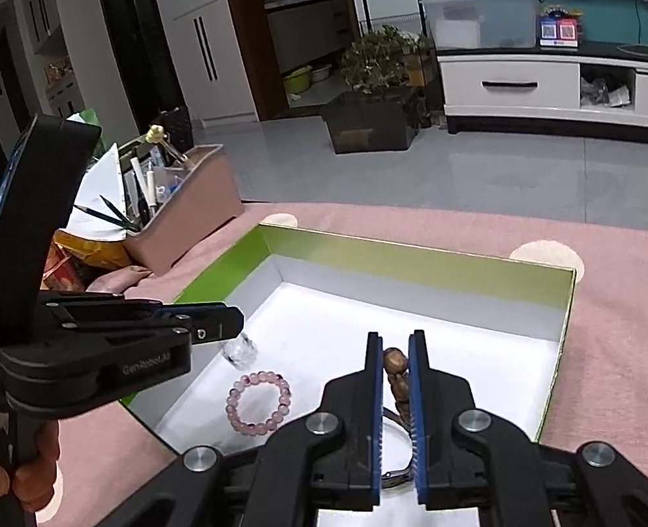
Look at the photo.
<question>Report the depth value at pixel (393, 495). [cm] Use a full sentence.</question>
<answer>Pixel (393, 495) appears at a camera distance of 21.4 cm.</answer>
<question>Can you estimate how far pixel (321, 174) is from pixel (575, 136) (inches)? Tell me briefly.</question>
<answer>Straight-line distance, pixel (575, 136) to pixel (321, 174): 44.6 in.</answer>
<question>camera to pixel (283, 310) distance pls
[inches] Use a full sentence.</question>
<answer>The estimated depth of pixel (283, 310) from the camera is 15.0 in.</answer>
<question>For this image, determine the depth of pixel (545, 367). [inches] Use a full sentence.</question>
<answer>The distance from the camera to pixel (545, 367) is 9.7 in.</answer>
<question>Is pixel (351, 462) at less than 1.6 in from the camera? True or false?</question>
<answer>False</answer>
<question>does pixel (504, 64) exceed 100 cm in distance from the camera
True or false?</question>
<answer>True</answer>
